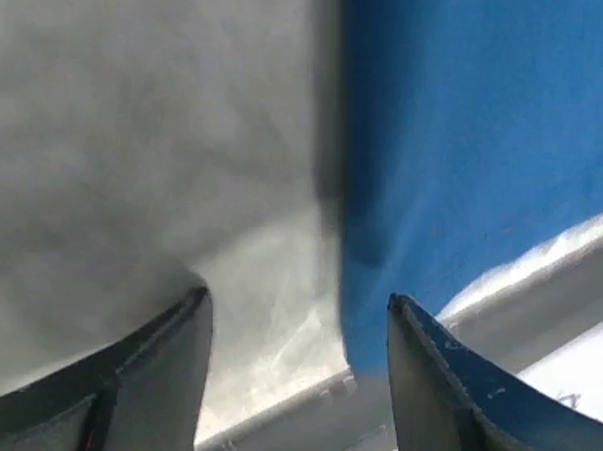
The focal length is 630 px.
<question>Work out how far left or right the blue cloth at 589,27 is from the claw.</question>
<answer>7.1 centimetres to the right</answer>
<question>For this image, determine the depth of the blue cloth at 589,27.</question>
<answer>around 15.1 centimetres</answer>
